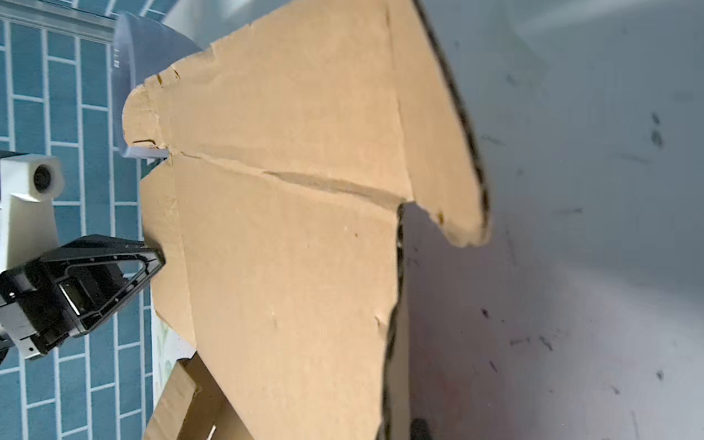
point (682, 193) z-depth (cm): 9.7
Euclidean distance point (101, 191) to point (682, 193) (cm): 83.2
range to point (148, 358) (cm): 79.3
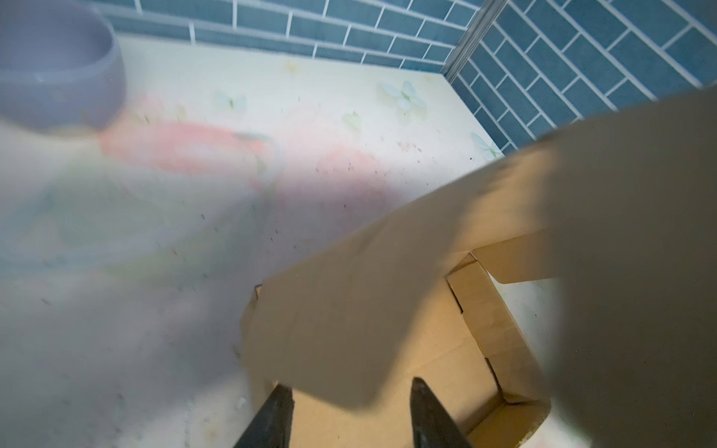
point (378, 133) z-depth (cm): 45.7
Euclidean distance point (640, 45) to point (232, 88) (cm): 71.4
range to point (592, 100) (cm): 52.1
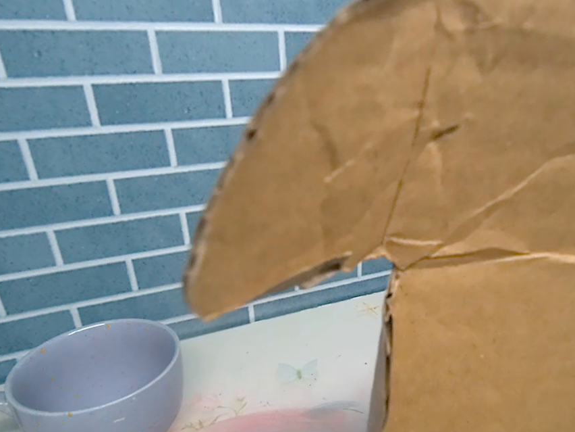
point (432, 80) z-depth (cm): 6.9
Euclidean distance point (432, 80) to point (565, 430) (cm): 11.0
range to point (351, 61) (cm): 6.4
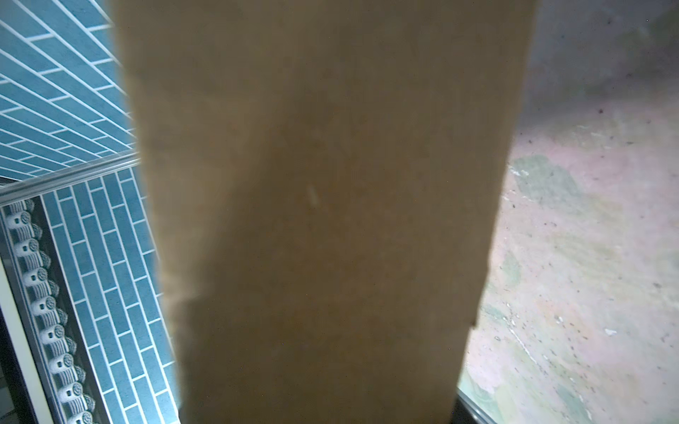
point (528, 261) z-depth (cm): 18.9
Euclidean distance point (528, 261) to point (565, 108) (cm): 10.8
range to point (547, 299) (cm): 18.4
